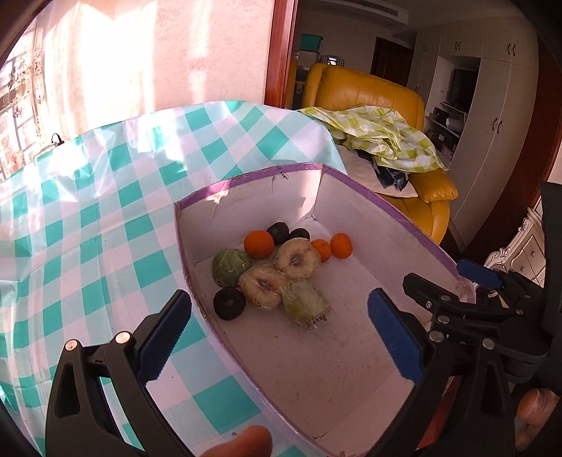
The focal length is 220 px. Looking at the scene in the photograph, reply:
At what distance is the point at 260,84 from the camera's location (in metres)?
0.61

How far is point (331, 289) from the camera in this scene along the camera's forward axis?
29.8 cm

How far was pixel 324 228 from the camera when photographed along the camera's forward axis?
38.5 centimetres

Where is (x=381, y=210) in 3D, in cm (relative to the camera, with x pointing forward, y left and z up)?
(28.0, -14.3, 2.9)

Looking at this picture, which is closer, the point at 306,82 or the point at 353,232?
the point at 353,232

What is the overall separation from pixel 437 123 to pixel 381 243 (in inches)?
106.37

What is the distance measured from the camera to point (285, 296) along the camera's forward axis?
0.23 m

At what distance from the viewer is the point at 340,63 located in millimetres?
2771

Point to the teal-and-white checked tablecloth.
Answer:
(88, 218)

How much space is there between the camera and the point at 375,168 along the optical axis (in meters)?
0.95

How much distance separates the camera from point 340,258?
1.118 ft

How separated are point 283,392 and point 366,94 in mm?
1386

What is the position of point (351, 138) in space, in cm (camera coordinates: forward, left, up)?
(103.6, -38.2, 49.1)

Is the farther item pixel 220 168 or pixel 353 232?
pixel 220 168

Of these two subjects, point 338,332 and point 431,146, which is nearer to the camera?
point 338,332

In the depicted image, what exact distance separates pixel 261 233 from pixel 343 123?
86.8cm

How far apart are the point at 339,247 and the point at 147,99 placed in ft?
3.13

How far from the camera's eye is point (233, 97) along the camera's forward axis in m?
0.66
